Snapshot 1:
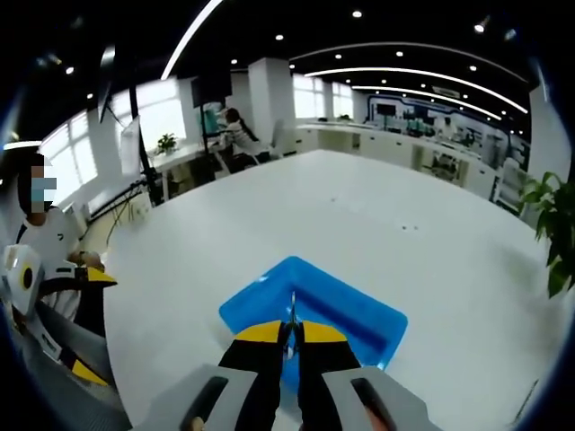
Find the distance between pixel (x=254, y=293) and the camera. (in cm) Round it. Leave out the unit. 21
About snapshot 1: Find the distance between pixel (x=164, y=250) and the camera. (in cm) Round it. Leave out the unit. 36
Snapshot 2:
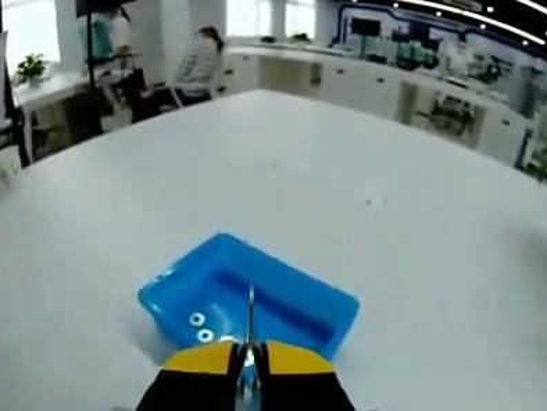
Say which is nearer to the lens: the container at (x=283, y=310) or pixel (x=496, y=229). container at (x=283, y=310)
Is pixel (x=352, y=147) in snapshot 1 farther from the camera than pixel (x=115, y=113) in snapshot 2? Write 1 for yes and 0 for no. 1
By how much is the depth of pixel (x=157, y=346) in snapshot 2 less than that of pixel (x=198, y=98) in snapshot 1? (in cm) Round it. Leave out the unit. 113
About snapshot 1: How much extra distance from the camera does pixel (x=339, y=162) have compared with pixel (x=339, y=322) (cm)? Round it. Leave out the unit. 59
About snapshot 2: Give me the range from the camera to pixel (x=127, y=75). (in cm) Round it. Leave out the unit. 192
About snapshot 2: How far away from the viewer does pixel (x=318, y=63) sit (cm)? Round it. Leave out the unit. 255
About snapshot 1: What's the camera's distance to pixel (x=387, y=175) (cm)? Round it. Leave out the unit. 65
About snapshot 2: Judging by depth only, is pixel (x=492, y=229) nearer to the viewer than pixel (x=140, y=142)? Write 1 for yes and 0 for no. 1
